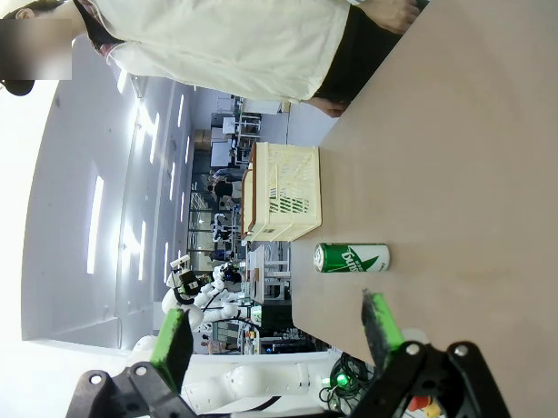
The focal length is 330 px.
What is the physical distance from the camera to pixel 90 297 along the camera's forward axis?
274.5 centimetres

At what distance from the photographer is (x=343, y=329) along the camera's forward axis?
753 millimetres

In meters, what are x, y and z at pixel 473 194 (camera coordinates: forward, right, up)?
(0.368, 0.251, 0.020)

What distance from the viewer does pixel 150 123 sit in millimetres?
4289

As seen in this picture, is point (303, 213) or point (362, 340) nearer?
point (362, 340)

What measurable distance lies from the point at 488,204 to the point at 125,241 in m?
4.038

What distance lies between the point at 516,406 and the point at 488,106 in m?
0.361

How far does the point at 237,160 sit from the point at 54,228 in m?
3.058

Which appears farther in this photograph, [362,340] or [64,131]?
[64,131]

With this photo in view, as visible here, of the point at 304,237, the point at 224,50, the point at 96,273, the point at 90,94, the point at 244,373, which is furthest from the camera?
the point at 96,273

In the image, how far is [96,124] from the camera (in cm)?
279.1

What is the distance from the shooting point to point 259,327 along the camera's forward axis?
8.464 ft

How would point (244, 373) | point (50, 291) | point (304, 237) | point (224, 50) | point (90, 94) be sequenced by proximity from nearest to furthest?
point (224, 50) < point (244, 373) < point (304, 237) < point (50, 291) < point (90, 94)

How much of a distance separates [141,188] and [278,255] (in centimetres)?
211.1

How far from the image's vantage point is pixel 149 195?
451.4cm

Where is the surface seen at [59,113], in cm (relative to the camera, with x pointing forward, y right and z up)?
(208.9, -173.4, 76.7)

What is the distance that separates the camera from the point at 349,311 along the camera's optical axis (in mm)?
729

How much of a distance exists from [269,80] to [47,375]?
1923 millimetres

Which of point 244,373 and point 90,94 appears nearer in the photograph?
point 244,373

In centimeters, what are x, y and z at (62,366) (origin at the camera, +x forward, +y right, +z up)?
(142.9, -125.9, -90.5)

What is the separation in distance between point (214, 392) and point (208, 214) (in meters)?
4.095

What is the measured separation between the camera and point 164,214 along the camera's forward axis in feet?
15.229

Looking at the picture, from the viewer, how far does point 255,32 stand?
59.1cm
